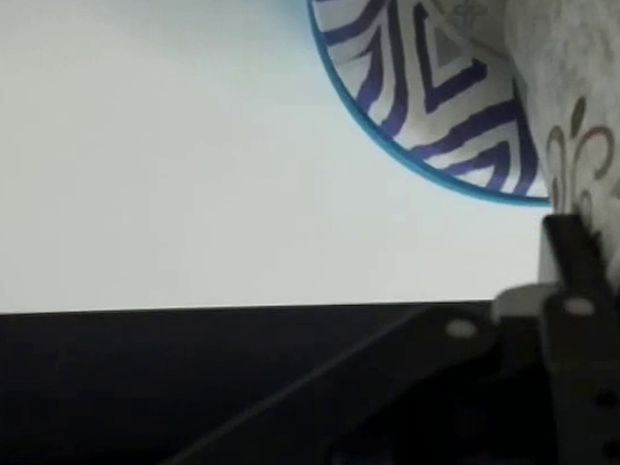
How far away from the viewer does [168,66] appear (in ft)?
0.96

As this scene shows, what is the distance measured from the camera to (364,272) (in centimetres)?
37.5

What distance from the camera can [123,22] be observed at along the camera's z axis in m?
0.28

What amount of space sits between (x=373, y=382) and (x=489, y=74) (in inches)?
6.16

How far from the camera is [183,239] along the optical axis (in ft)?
1.15

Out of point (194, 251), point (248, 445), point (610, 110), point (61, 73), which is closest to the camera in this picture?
point (248, 445)

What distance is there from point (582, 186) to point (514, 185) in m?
0.07

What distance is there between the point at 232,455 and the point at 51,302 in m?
0.29

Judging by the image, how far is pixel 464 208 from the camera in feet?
1.16

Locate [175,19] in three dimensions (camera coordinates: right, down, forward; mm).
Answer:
(-44, -70, 281)

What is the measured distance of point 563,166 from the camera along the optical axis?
17.2 cm

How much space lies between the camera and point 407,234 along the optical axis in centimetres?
36.1

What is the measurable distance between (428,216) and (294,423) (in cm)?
25.9

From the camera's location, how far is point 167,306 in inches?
14.82

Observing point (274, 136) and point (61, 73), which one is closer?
point (61, 73)

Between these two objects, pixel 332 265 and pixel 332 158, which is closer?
pixel 332 158

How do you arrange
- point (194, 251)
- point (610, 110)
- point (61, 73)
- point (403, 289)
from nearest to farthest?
point (610, 110) < point (61, 73) < point (194, 251) < point (403, 289)

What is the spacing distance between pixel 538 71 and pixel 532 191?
0.157 ft

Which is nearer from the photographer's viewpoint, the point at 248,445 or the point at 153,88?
the point at 248,445

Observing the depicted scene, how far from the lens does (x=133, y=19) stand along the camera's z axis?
0.28 meters

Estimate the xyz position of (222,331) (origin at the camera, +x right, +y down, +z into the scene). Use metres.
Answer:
(-0.070, 0.081, 0.714)

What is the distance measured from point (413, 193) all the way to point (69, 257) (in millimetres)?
140

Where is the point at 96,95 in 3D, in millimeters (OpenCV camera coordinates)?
(-72, -47, 299)
